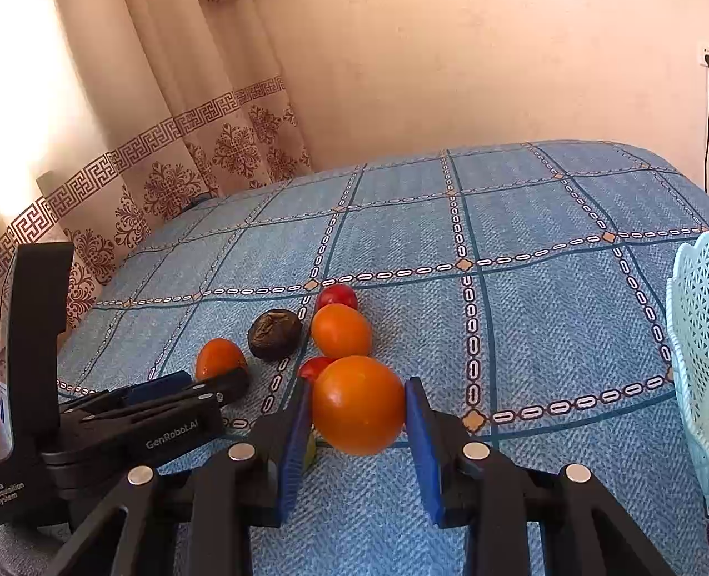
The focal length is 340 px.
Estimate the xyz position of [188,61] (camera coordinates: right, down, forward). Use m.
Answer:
(-0.368, -0.509, 0.573)

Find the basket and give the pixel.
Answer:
(704, 326)

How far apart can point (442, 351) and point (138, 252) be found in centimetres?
49.0

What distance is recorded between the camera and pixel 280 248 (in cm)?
34.6

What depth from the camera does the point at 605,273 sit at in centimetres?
19.7

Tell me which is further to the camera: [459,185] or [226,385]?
[459,185]

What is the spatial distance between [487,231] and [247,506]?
26.9 centimetres

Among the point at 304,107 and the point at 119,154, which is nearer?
the point at 119,154

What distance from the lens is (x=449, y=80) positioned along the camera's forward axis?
862mm

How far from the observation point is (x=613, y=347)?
15.7cm

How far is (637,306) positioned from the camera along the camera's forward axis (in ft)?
0.549

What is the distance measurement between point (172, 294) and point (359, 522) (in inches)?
12.07

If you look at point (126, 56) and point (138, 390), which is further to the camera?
point (126, 56)

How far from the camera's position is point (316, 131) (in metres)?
1.064

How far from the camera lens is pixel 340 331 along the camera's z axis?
0.650 ft

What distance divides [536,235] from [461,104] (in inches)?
33.43

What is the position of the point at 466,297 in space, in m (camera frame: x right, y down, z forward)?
(0.078, 0.007, 0.228)

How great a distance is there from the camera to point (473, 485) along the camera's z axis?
65mm
